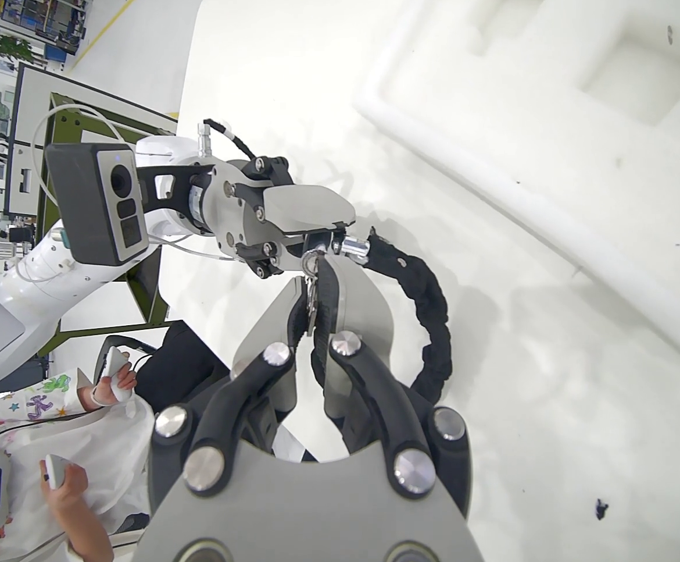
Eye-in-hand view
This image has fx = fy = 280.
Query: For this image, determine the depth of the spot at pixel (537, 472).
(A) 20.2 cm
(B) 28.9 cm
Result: A
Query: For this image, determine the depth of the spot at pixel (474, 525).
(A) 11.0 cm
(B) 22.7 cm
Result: B
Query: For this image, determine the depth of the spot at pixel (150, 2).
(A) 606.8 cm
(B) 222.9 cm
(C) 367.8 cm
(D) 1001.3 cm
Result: B
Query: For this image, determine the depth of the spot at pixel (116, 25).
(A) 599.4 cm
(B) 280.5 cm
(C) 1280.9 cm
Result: B
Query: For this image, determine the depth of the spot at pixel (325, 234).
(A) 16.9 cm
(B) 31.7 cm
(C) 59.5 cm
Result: A
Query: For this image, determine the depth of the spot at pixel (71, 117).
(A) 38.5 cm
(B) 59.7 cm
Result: B
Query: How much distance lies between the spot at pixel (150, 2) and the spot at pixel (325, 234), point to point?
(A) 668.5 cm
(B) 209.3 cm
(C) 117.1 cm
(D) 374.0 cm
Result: D
